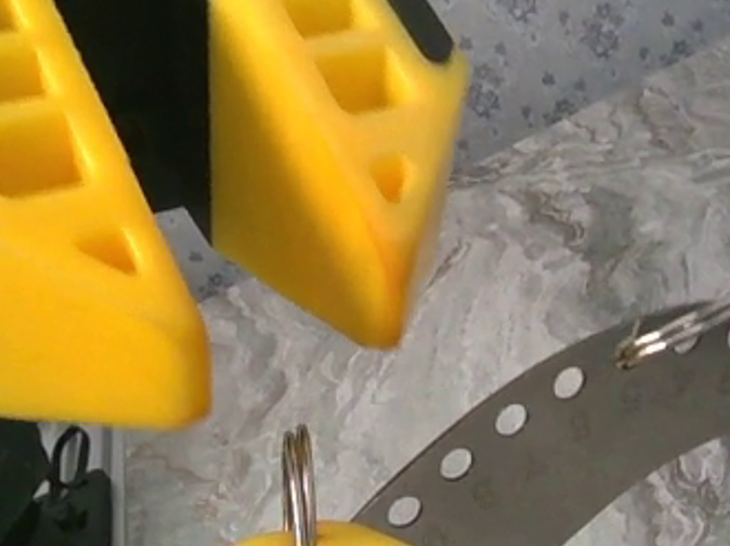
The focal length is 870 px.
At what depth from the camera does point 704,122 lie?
25.21 inches

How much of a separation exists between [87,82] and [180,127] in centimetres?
5.5

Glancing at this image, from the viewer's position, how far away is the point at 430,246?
0.345 feet

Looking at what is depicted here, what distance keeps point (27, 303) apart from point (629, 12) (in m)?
0.759

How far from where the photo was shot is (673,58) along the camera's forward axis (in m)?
0.792

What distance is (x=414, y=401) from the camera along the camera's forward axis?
1.728 ft

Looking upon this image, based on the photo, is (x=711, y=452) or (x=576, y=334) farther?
(x=576, y=334)

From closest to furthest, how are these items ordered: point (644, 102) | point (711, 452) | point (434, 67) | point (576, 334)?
1. point (434, 67)
2. point (711, 452)
3. point (576, 334)
4. point (644, 102)

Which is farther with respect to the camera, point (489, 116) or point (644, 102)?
point (489, 116)

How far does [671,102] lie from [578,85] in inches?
4.50

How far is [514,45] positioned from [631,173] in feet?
0.601

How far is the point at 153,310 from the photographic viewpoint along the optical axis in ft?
0.273

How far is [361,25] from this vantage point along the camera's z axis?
0.383 feet

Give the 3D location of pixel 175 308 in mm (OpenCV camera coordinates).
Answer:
(-19, 3, 84)

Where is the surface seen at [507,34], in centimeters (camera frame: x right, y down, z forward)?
(12.1, -20.4, 74.0)

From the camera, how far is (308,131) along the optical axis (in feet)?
0.345

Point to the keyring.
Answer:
(638, 350)

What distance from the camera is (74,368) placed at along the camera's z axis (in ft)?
0.291

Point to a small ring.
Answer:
(299,478)
